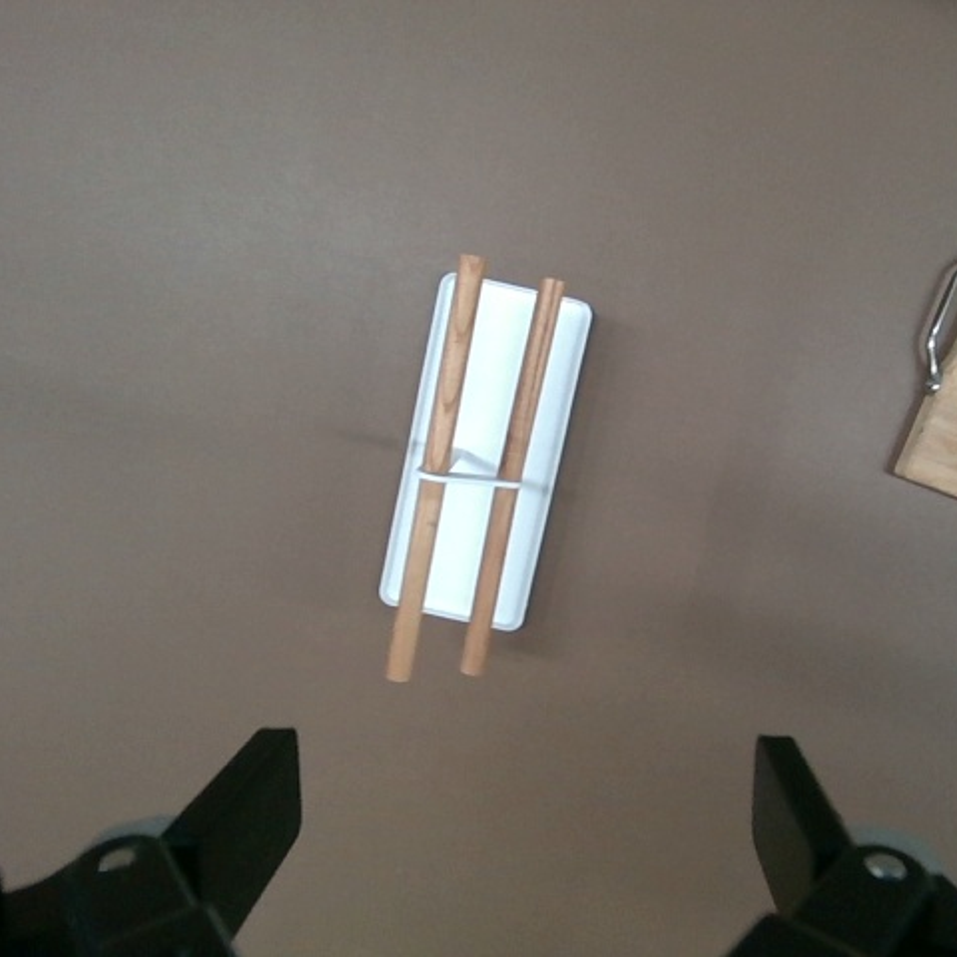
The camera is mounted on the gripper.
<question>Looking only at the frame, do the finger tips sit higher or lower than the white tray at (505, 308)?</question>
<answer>In the frame, the finger tips appear lower than the white tray at (505, 308).</answer>
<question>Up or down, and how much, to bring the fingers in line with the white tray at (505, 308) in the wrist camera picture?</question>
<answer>Shift 151 mm up to line up.</answer>
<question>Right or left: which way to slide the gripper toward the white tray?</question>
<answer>Pretty sure it's left.</answer>
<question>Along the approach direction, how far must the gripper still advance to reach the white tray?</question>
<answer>371 mm from the fingertips.</answer>
